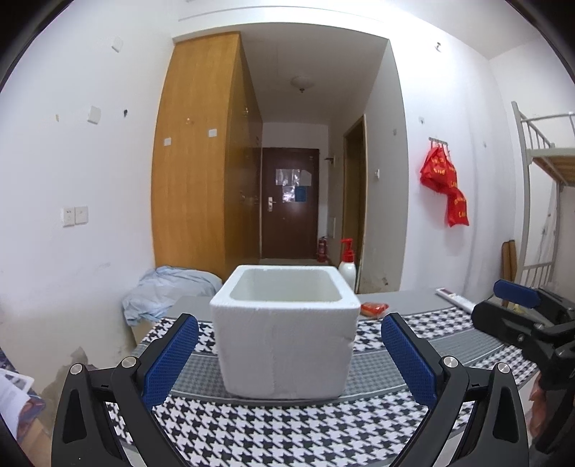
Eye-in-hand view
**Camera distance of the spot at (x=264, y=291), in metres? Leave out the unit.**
0.401

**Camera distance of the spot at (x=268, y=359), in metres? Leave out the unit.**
0.253

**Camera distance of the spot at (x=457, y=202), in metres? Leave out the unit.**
1.270

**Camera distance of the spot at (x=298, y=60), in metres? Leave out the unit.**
1.669

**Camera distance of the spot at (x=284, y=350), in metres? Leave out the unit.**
0.249

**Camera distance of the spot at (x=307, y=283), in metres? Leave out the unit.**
0.395

